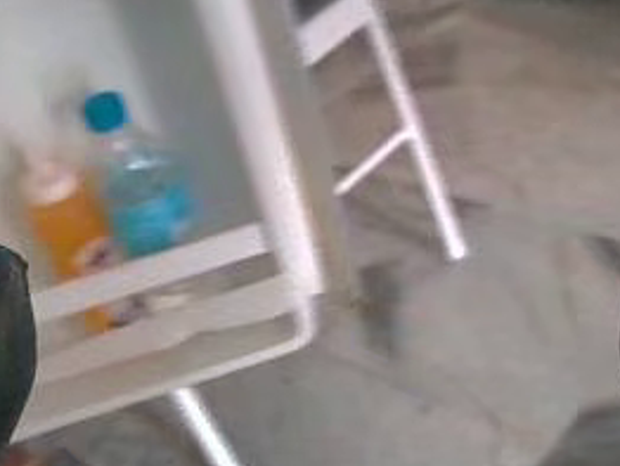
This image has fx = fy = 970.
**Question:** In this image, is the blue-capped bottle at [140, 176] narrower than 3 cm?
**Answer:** no

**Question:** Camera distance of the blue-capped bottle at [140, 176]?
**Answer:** It's 64.8 cm away.

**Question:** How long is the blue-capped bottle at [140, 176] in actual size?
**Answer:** It measures roughly 11.4 cm.

